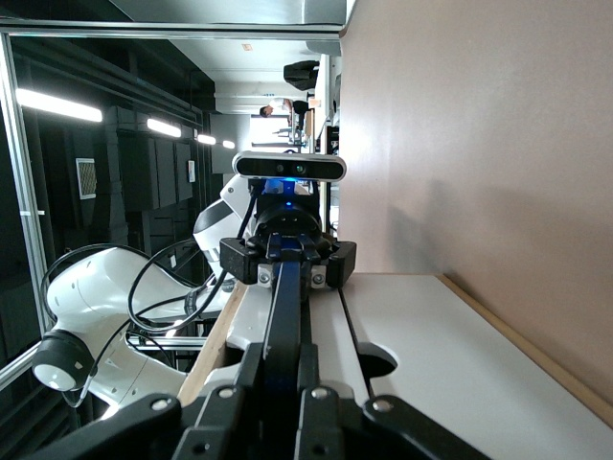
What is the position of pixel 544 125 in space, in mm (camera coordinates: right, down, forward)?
(142, -64, 222)

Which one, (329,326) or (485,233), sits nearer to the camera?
(329,326)

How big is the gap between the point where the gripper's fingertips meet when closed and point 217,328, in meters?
0.102

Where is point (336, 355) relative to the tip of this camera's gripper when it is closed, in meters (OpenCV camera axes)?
(0.026, 0.008, 0.038)

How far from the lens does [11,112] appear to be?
1257 millimetres

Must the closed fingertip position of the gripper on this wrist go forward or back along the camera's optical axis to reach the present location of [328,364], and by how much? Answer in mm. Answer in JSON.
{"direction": "forward", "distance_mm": 29}

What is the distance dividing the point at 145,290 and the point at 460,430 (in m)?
0.481

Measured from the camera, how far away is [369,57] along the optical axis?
0.785 m

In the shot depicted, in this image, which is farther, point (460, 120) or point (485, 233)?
point (460, 120)

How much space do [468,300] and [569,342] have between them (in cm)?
10.8

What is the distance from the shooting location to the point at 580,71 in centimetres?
19.3

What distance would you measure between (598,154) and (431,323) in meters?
0.139

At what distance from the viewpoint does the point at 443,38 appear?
37.7cm

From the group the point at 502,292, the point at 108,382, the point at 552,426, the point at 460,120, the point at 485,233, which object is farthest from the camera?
the point at 108,382

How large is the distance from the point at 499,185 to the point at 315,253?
0.477 feet

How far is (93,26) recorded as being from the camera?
47.90 inches

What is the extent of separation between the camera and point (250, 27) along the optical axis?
1.233 metres

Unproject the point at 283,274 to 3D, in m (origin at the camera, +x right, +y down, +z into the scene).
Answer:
(-0.016, 0.027, 0.234)

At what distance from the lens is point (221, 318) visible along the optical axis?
0.871 ft

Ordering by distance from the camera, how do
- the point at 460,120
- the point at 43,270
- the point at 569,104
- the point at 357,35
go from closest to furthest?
the point at 569,104 → the point at 460,120 → the point at 357,35 → the point at 43,270

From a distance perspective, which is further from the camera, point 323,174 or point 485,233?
point 323,174

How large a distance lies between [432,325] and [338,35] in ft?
4.046

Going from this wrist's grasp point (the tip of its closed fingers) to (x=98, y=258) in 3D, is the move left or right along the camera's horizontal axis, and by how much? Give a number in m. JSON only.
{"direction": "left", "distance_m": 0.313}

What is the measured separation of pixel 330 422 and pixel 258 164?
268mm

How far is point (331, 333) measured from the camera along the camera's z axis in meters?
0.228

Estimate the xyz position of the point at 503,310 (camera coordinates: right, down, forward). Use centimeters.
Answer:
(14.1, 5.7, 26.8)

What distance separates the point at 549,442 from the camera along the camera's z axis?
14.6 centimetres
